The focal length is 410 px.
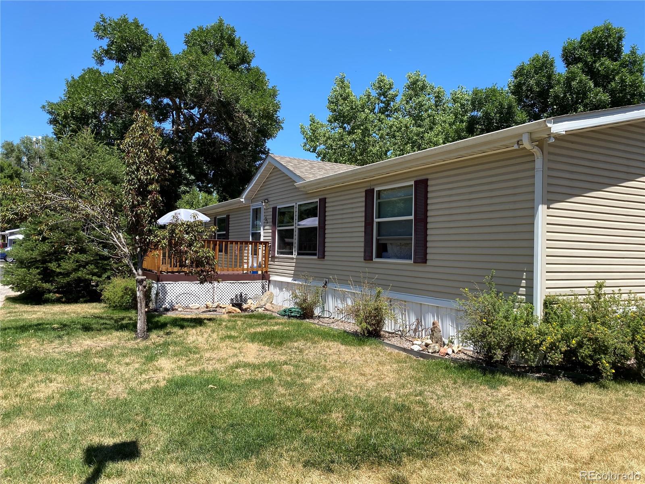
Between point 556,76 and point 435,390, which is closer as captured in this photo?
point 435,390

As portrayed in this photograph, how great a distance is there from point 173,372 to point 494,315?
171 inches

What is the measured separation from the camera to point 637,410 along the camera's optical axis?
160 inches

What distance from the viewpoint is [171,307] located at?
36.2 ft

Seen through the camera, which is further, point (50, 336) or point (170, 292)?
point (170, 292)

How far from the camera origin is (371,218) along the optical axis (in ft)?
27.9

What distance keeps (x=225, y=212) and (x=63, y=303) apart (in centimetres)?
636

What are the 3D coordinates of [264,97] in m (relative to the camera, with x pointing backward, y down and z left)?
(-22.72, -8.05, 3.25)

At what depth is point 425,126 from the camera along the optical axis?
2827cm

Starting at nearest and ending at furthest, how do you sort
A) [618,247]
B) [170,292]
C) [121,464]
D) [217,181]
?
1. [121,464]
2. [618,247]
3. [170,292]
4. [217,181]

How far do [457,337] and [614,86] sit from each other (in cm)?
1542

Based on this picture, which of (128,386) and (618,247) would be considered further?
(618,247)

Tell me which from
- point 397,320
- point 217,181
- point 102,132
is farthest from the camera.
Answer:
point 217,181

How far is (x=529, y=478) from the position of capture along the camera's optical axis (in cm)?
288

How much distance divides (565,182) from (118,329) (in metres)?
8.27

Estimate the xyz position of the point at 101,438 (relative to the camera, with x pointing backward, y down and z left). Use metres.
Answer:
(-3.50, 1.69, 1.90)

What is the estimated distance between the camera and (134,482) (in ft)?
9.36

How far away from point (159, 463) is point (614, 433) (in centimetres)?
383

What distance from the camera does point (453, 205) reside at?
678 centimetres

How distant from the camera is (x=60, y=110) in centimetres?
1967

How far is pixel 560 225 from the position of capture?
5.70 m

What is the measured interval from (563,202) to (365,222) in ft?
12.6

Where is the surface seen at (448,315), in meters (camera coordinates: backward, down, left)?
(-6.81, 1.23, -2.11)
